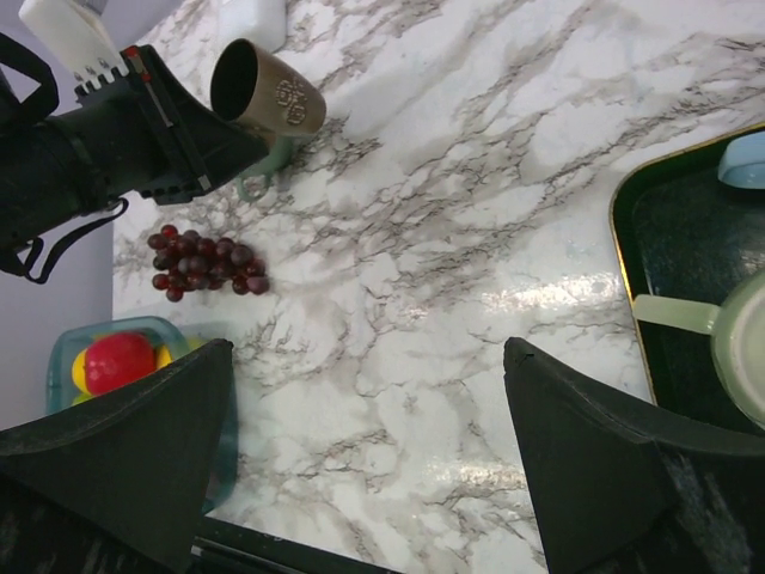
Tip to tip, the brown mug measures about 9.8 cm.
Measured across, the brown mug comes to 6.1 cm.
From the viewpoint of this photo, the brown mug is 35.7 cm away.
